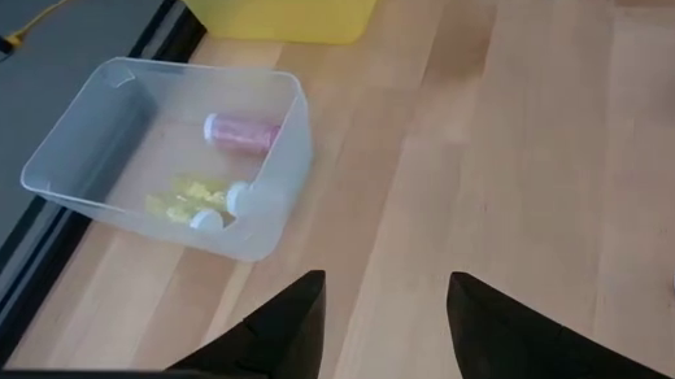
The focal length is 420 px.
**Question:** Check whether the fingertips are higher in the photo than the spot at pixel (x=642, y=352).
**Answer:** yes

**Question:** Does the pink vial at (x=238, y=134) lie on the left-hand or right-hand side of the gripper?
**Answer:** left

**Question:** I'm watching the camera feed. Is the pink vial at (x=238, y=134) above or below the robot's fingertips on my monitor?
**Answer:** above

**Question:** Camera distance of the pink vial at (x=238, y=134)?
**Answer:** 33.9 cm

